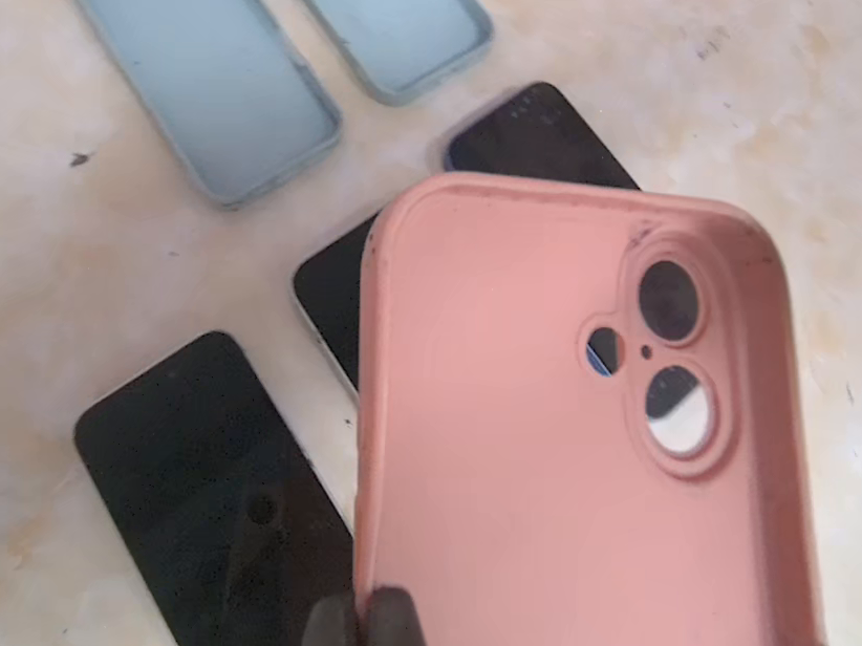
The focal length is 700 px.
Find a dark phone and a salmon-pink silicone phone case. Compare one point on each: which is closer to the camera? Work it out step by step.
Dark phone: pixel (234, 533), depth ≈ 26.0 cm
Salmon-pink silicone phone case: pixel (605, 567), depth ≈ 10.8 cm
Depths: 10.8 < 26.0
Closer: salmon-pink silicone phone case
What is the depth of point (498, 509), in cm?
10.5
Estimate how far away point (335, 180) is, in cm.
32.3
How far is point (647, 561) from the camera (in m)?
0.111
